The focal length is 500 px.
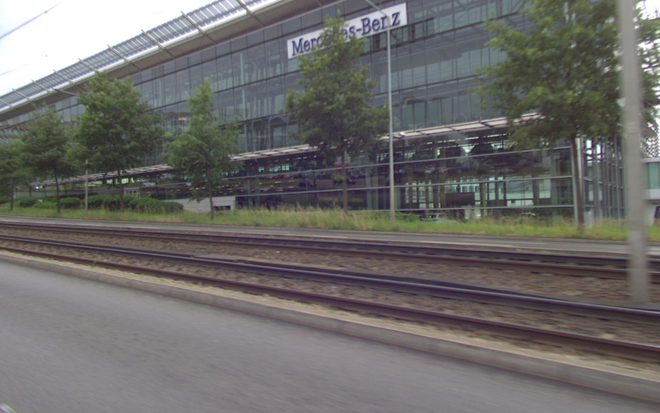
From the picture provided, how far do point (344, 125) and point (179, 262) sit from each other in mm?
16796

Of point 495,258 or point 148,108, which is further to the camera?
point 148,108

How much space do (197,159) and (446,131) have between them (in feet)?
58.8

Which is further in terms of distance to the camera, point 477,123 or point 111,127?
point 111,127

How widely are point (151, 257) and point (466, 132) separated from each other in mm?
28951

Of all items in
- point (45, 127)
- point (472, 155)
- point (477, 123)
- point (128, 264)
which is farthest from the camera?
point (45, 127)

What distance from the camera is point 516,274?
855cm

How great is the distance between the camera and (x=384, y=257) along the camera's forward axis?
35.2 feet

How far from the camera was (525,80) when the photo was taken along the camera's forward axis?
20.4 m

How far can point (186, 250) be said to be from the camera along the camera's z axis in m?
13.6

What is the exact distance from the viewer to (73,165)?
48.0 metres

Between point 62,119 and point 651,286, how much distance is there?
2190 inches

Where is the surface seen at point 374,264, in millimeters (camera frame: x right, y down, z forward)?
(899, 1131, 10018)

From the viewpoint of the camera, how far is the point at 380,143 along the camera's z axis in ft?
97.1

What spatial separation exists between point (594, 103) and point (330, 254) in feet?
41.9

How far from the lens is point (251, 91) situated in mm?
52709

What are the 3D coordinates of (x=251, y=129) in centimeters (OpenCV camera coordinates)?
(-809, -769, 5086)

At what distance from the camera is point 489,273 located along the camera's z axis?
345 inches

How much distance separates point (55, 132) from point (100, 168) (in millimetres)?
12654

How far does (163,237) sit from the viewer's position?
18305mm

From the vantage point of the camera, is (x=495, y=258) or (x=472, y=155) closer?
(x=495, y=258)

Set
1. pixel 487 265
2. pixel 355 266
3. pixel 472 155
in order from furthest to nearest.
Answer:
pixel 472 155
pixel 355 266
pixel 487 265

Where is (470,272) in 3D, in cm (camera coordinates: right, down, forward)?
(250, 114, 895)
